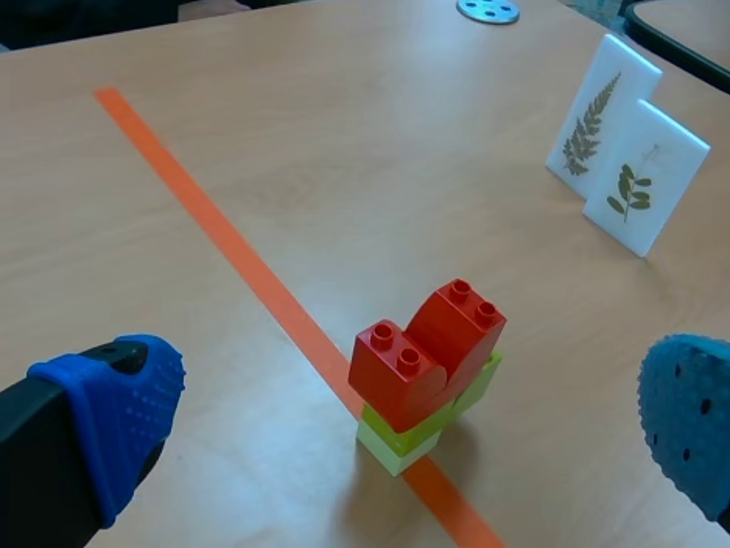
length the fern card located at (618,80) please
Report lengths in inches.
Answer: 4.2
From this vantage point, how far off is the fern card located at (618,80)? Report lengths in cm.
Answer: 42.0
